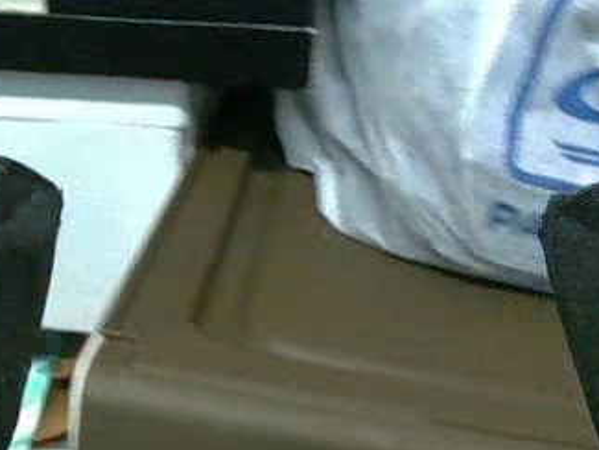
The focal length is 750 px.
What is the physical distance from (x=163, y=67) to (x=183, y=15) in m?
0.030

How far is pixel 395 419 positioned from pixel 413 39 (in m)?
0.173

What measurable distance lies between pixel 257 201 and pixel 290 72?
76mm

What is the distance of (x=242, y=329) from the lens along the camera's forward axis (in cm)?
31.1

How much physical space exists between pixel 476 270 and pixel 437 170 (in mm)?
54

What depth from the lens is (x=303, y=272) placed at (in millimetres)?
357

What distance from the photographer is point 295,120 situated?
0.433 meters

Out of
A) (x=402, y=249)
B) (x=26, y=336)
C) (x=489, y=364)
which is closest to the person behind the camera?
(x=26, y=336)

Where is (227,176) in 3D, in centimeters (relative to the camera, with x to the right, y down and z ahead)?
(-3.9, -2.7, 40.4)

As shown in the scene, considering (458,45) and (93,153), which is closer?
(458,45)

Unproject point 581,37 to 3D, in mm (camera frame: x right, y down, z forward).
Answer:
(121, -81, 325)

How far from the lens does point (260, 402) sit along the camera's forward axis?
27.1cm

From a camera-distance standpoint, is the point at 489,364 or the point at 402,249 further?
the point at 402,249

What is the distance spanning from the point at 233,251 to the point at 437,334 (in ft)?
0.331

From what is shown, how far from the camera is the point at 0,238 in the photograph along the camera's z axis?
0.074 meters

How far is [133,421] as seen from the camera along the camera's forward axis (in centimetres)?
26.5

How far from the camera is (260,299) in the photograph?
1.089 feet

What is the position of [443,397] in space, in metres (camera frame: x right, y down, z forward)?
(0.053, 0.063, 0.288)

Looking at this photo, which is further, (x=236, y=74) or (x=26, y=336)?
(x=236, y=74)

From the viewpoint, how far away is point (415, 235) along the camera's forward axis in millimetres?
368

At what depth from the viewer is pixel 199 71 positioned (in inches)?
14.40

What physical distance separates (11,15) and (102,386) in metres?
0.191

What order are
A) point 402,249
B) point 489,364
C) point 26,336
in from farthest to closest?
point 402,249
point 489,364
point 26,336
